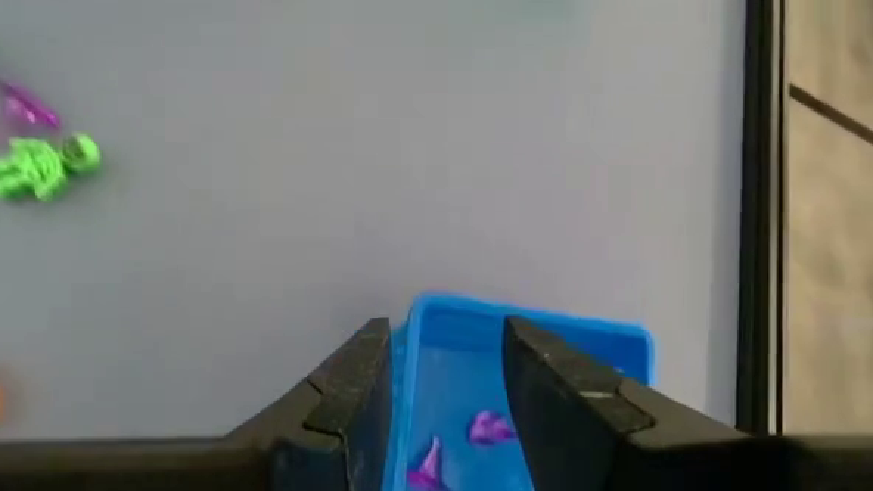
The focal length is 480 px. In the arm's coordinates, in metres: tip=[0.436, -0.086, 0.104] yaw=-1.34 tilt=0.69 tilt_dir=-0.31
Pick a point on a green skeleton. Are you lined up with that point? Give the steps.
Green skeleton: at (40, 165)
Spot straight below the gripper: (330, 357)
Gap right in the picture ≈ -0.108 m
Gap up in the picture ≈ 0.062 m
Picture right, in the arm's axes = (cos(yaw), sin(yaw)) = (cos(-1.34), sin(-1.34)) = (0.229, -0.973)
Picture up, in the arm's axes = (-sin(yaw), cos(yaw)) = (0.973, 0.229)
Move = gap right * picture right + gap up * picture up = -0.108 * (0.229, -0.973) + 0.062 * (0.973, 0.229) = (0.036, 0.119) m
New position = tip + move = (0.436, -0.086) + (0.036, 0.119) = (0.472, 0.033) m
Distance to move = sqrt(0.036^2 + 0.119^2) = 0.124 m
Lined up (within 0.02 m)? 0.124 >= 0.02, so no
